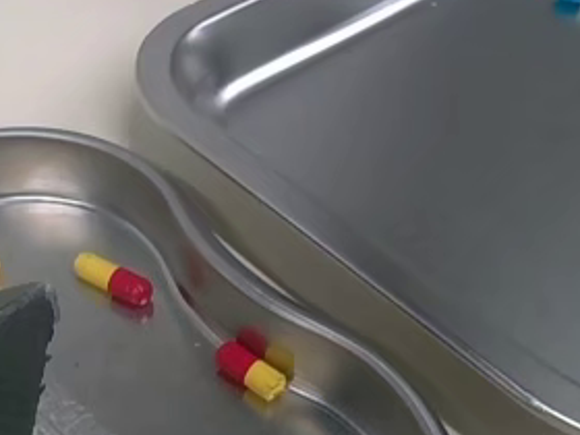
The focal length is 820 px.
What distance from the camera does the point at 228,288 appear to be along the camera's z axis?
0.198m

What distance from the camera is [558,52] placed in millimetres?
313

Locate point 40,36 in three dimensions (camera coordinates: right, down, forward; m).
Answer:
(-0.090, -0.065, 0.292)

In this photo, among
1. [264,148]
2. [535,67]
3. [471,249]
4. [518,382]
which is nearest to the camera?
[518,382]

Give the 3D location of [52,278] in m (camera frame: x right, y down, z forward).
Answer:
(-0.063, 0.017, 0.215)

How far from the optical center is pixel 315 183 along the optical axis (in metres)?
0.249

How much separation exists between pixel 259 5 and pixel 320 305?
0.410 ft

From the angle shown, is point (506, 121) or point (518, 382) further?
point (506, 121)

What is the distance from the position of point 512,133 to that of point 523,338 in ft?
0.290

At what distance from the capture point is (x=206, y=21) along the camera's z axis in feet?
0.892

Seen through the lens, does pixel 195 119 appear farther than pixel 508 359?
Yes

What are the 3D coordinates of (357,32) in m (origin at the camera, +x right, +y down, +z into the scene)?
(0.026, -0.070, 0.314)

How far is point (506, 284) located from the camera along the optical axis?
0.225m

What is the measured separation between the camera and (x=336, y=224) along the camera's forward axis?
21.2 centimetres

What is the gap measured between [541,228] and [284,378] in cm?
9.7

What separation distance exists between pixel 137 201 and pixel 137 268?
1.8cm

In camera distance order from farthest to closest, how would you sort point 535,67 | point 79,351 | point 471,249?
point 535,67 > point 471,249 > point 79,351

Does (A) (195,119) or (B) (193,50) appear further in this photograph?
(B) (193,50)

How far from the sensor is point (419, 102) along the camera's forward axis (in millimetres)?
284

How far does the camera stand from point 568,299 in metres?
0.223

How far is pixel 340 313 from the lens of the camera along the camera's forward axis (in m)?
0.207

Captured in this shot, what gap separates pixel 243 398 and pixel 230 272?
31 mm

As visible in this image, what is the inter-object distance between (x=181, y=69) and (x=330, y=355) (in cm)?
11.4
